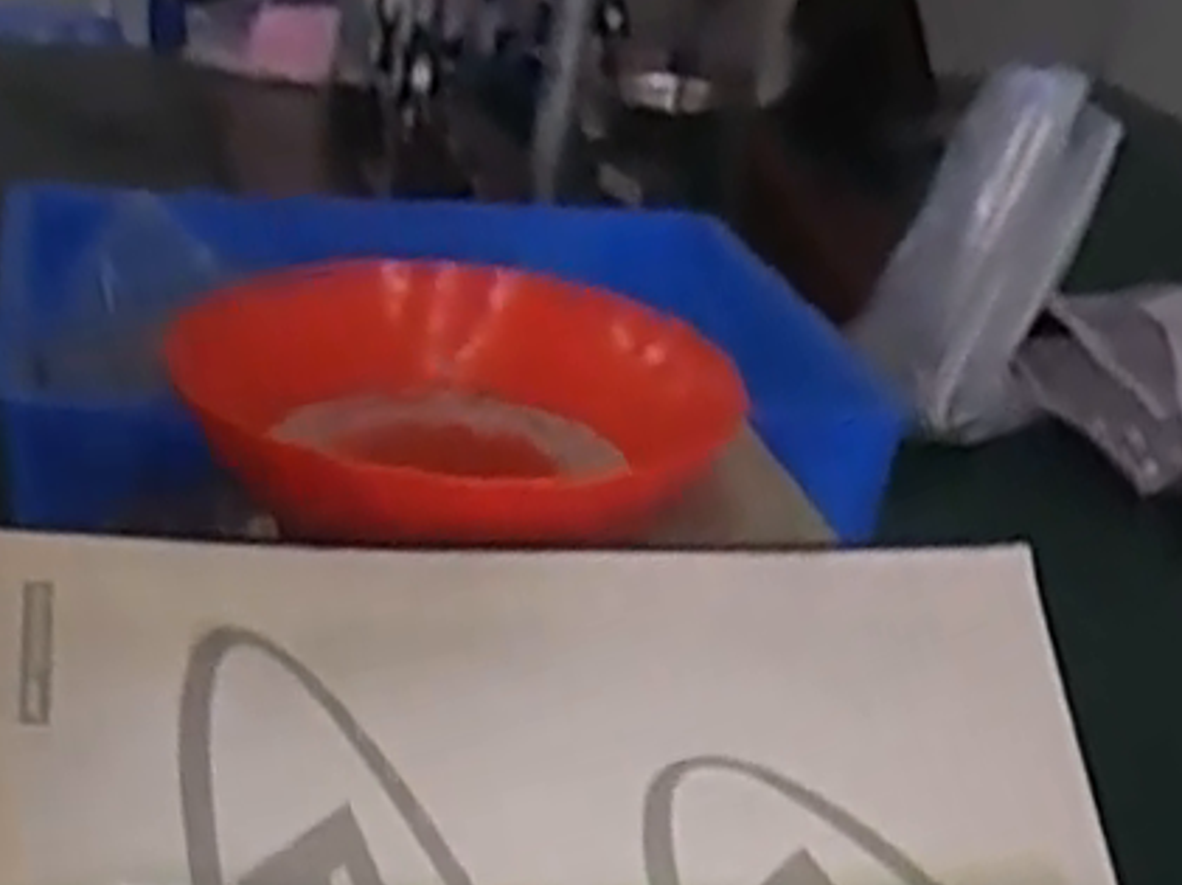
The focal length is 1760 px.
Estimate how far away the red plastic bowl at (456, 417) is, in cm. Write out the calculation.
Edges: (179, 398), (747, 398)
Physical size: about 21.4 cm
Size in the image = 747 - 179 = 568 px
Depth = focal length * physical size / size in the image = 1760 * 21.4 / 568 = 66.3 cm
